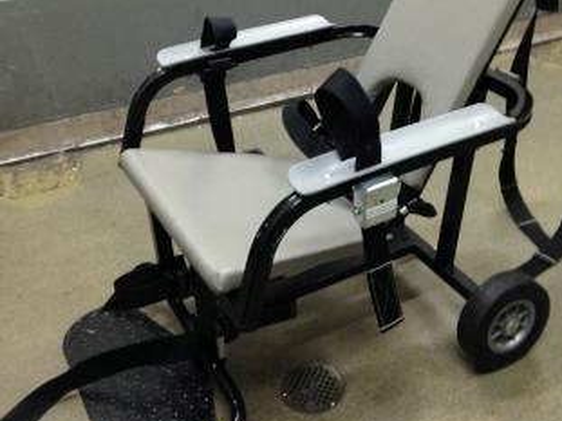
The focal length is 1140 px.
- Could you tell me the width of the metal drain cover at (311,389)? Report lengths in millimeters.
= 124
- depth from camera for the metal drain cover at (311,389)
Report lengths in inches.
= 88
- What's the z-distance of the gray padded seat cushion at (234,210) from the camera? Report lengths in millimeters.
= 2113
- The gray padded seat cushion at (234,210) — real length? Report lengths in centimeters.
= 47
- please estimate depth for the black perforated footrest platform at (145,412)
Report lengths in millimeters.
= 2173
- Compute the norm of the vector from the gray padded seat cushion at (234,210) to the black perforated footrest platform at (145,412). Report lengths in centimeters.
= 43
